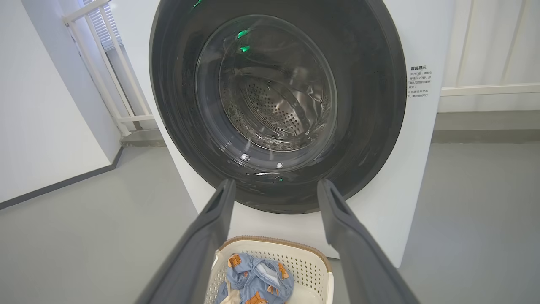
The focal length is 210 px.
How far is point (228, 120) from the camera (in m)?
0.457
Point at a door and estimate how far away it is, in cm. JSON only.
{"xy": [371, 105], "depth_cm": 28.8}
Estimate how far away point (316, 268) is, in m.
0.452
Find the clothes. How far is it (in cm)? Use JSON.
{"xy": [257, 280], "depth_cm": 44.2}
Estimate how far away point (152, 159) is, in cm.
138.2
